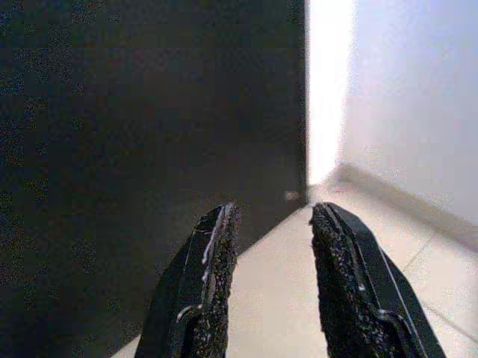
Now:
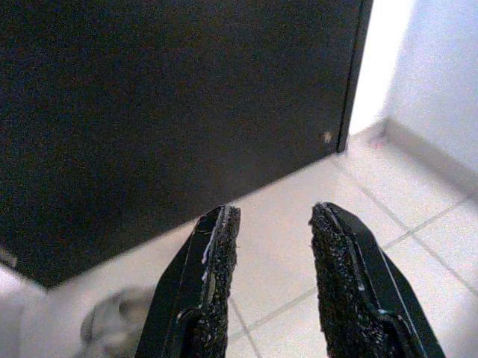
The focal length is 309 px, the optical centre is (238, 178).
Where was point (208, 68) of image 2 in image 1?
[151, 163]
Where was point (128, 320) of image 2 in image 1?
out of view
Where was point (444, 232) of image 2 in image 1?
[423, 277]
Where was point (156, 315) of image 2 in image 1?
on the gripper
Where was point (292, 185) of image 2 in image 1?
[263, 250]
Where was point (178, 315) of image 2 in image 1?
on the gripper
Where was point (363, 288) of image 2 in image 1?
on the gripper
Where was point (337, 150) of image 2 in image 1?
[300, 205]
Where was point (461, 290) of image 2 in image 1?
[457, 342]
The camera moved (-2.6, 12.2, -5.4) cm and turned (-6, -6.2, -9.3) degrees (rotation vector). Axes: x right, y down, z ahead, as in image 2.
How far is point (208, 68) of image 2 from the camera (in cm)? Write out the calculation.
In image 1: (151, 163)
Lens distortion: small
With the camera's turn undone = (151, 163) rotated by (6, 6.2, 9.3) degrees = (191, 120)
Shift in y = 120 − 68 = 52 px
Pixels from centre = 120 − 178 = -58 px
Depth = (focal length × move down − pixels from centre × move ahead) ÷ shift = (309 × 12.2 − (-58) × (-5.4)) ÷ 52 = (3769.8 − 313.2) ÷ 52 = 3456.6 ÷ 52 = 66.5 cm
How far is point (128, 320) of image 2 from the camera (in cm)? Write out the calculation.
In image 1: out of view, so can't triangulate
Estimated depth ≈ 76.0 cm
